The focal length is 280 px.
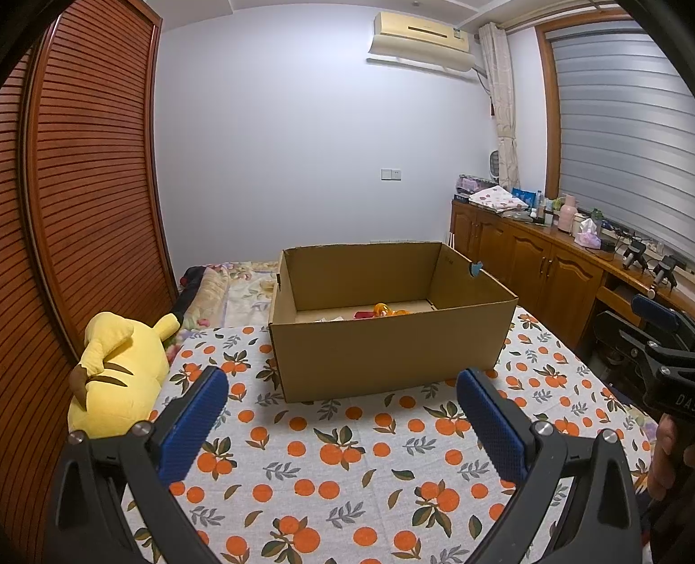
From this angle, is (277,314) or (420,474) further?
(277,314)

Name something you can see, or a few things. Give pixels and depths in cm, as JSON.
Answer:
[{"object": "orange-print tablecloth", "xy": [345, 481], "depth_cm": 21.8}, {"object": "cardboard box", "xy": [390, 346], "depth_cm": 29.2}]

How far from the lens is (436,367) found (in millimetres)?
325

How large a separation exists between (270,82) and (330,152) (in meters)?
0.743

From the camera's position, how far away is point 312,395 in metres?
0.312

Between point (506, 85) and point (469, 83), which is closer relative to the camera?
point (506, 85)

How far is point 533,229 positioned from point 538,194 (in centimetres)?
49.2

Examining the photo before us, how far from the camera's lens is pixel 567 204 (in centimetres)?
127.6

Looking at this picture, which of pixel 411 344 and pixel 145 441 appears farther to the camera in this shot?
pixel 411 344

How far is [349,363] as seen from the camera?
0.294 metres

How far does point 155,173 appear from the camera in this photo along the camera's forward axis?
0.929 m

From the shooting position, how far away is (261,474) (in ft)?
0.717

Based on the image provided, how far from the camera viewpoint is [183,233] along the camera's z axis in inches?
76.25

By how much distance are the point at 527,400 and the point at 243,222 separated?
2.116 meters

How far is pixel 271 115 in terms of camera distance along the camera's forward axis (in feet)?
5.610

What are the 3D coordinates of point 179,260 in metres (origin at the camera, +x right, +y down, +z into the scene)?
(-1.418, -0.195, 2.019)

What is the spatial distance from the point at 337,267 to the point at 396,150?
6.083 ft

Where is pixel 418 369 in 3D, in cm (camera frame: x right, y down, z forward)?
(8.8, 10.7, 32.0)
